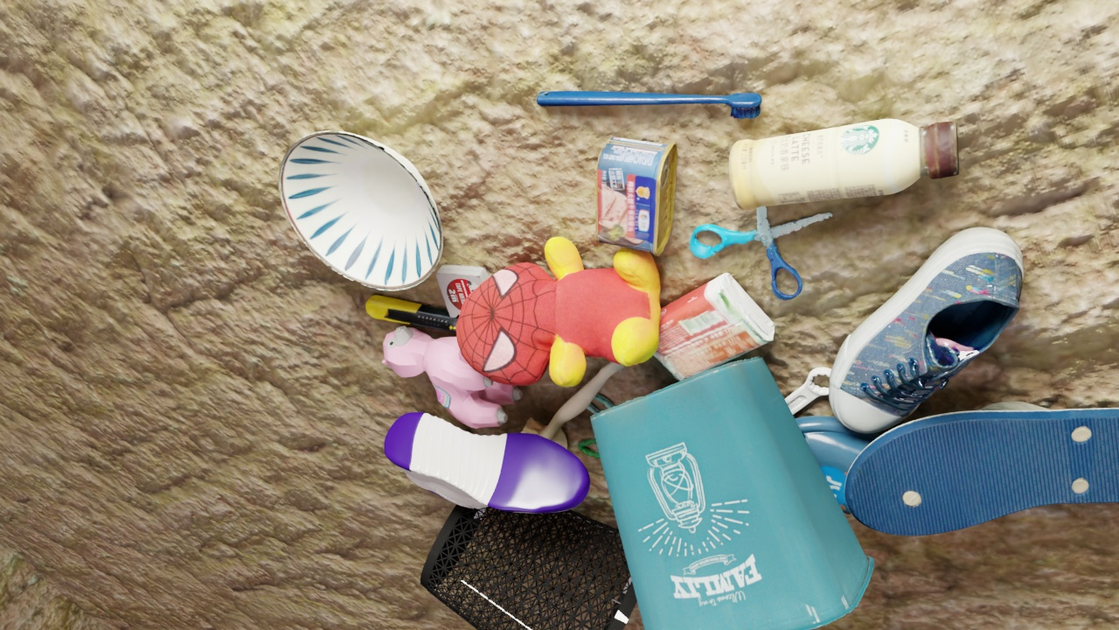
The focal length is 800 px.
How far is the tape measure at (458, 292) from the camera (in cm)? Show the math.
Edge pixels: (435, 275), (489, 275)
True size across the view: about 5.9 cm
Size in pixels = 489 - 435 = 54 px
Depth = focal length * true size / size in pixels = 800 * 5.9 / 54 = 87.4 cm
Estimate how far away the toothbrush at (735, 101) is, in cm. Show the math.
Edge pixels: (537, 103), (759, 106)
True size across the view: about 18.5 cm
Size in pixels = sqrt((759 - 537)^2 + (106 - 103)^2) = 222 px
Depth = focal length * true size / size in pixels = 800 * 18.5 / 222 = 66.7 cm
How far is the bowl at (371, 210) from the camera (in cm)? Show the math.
Edge pixels: (286, 210), (438, 210)
True size across the view: about 15.1 cm
Size in pixels = 438 - 286 = 152 px
Depth = focal length * true size / size in pixels = 800 * 15.1 / 152 = 79.5 cm
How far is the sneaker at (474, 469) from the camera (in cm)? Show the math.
Edge pixels: (383, 447), (589, 487)
True size across the view: about 24.2 cm
Size in pixels = sqrt((589 - 383)^2 + (487 - 447)^2) = 210 px
Depth = focal length * true size / size in pixels = 800 * 24.2 / 210 = 92.2 cm
